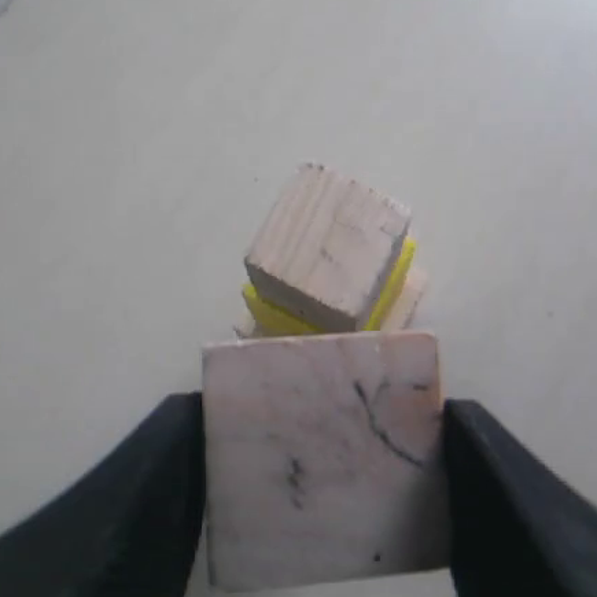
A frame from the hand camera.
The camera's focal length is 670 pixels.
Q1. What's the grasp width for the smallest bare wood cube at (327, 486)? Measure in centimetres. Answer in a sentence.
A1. Side to side, the width of the smallest bare wood cube at (327, 486) is about 3.7 centimetres.

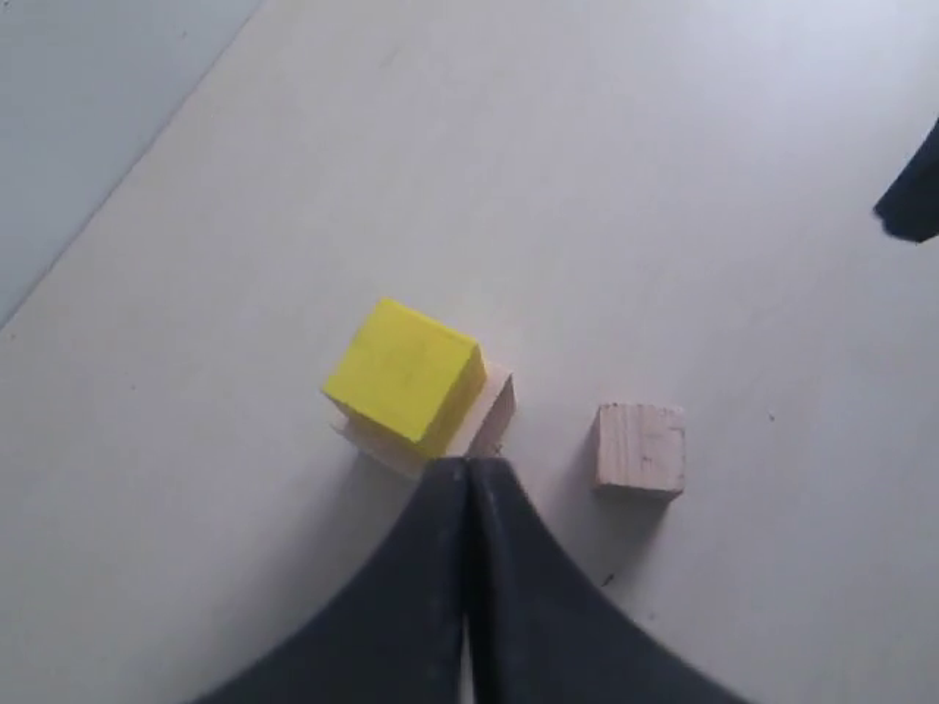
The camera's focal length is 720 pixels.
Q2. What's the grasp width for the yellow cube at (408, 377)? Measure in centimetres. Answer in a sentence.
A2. Side to side, the width of the yellow cube at (408, 377) is about 7.6 centimetres.

